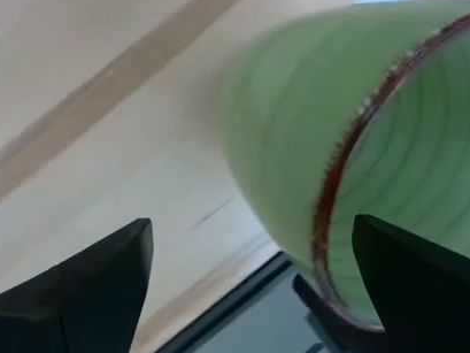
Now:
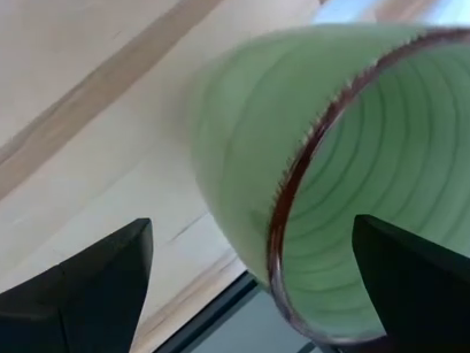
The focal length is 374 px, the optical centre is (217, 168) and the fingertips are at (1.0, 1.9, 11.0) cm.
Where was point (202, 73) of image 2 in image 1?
[237, 55]
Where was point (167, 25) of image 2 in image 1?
[197, 9]
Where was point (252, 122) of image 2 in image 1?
[297, 101]
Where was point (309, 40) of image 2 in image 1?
[357, 16]
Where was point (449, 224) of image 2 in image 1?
out of view
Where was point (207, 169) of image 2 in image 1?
[245, 152]
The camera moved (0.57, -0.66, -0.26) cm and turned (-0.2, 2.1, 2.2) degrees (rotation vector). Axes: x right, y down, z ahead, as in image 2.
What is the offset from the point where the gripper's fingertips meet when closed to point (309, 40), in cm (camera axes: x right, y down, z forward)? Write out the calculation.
Match in image 1: (357, 16)
Lens distortion: small
Without the rotation = (357, 16) rotated by (0.2, -2.1, -2.2) degrees = (336, 11)
Parallax in y = 11 - 40 = -29 px
Pixels from centre = 11 - 168 = -157 px
Depth = (focal length · move down - pixels from centre · move ahead) / parallax = (374 · (-0.66) - (-157) · (-0.26)) / (-29) = (-246.84 - 40.82) / (-29) = -287.66 / (-29) = 9.9 cm
Right of the camera = (x - centre x) · depth / focal length = (309 - 217) · 9.9 / 374 = 2.4 cm
Down from the camera = (y - centre y) · depth / focal length = (40 - 168) · 9.9 / 374 = -3.4 cm
From the fingertips = (right, down, depth) - fingertips = (2.4, -3.4, 9.9) - (1.0, 1.9, 11.0) = (1.4, -5.3, -1.1) cm
Between the fingers? no
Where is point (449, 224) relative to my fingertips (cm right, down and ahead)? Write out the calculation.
Match in image 1: out of view, so can't triangulate
Depth by eye ≈ 12.2 cm
Right of the camera ≈ 7.7 cm
Down from the camera ≈ 1.9 cm
From the fingertips = (right, down, depth) - fingertips = (7.7, 1.9, 12.2) - (1.0, 1.9, 11.0) = (6.7, 0.0, 1.2) cm
Between the fingers? no
